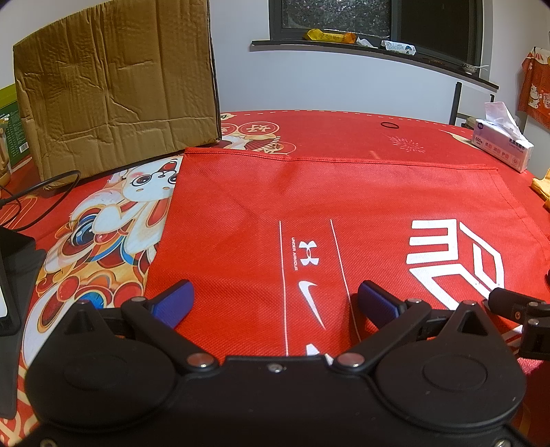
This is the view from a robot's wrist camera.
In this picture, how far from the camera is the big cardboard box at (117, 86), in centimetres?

24.7cm

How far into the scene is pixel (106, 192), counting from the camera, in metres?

0.266m

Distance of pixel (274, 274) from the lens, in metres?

0.158m

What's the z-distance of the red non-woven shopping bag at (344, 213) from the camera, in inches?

8.1in

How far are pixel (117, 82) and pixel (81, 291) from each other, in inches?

10.0in

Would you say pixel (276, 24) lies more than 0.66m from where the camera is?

yes

